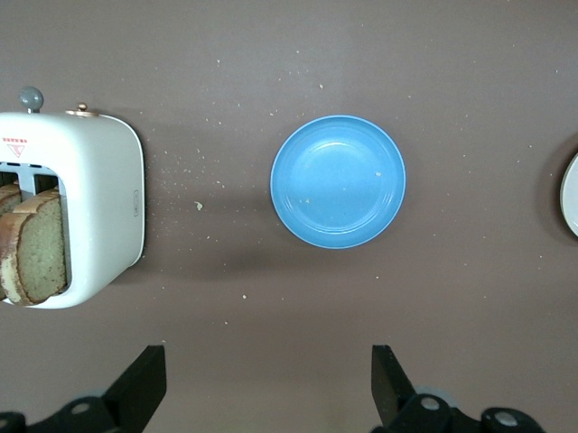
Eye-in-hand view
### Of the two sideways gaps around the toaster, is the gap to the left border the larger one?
no

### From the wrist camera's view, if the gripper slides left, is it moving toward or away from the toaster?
toward

